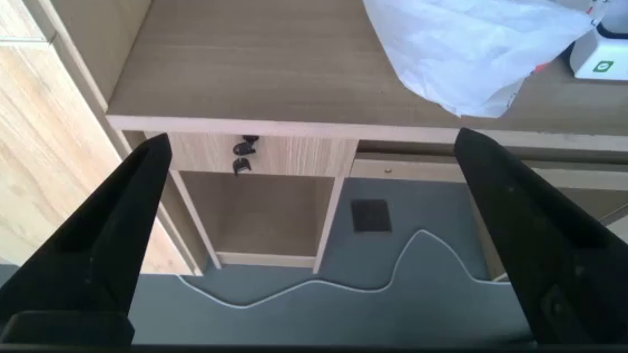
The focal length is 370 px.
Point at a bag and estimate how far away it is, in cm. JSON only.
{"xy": [478, 29], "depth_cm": 39.5}
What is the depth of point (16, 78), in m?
0.400
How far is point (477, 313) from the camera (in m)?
1.013
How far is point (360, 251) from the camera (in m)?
1.095
